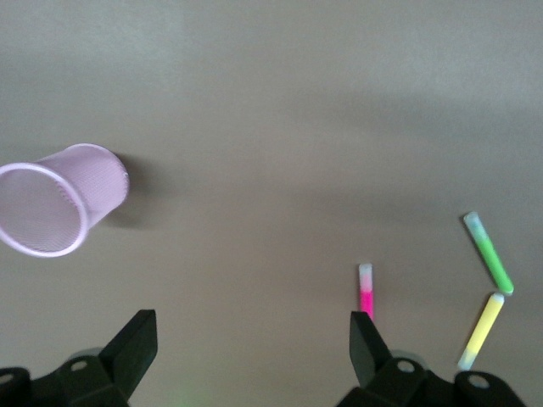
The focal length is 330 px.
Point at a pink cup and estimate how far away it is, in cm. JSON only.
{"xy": [55, 197], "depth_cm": 36.5}
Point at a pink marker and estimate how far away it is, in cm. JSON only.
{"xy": [365, 269], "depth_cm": 41.4}
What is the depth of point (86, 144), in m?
0.357
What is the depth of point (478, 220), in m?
0.387
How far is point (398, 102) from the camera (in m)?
0.343
